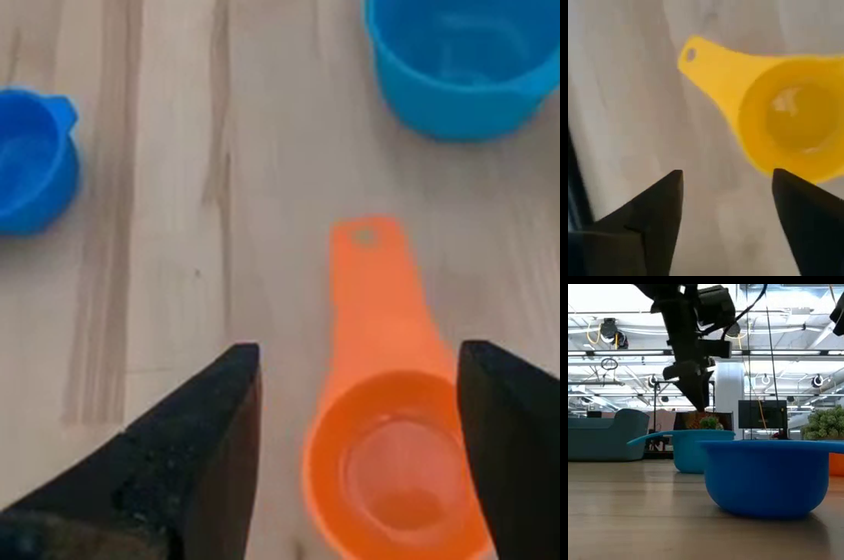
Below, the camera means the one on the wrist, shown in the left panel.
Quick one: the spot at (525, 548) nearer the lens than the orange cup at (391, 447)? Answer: yes
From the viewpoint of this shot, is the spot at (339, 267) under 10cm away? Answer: no
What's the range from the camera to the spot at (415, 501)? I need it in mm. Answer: Maybe 266mm.
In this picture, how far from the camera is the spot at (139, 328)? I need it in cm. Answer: 31.5cm, roughly.
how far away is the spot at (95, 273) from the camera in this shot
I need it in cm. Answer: 32.7cm.
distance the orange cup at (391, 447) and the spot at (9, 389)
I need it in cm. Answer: I get 16.8cm.
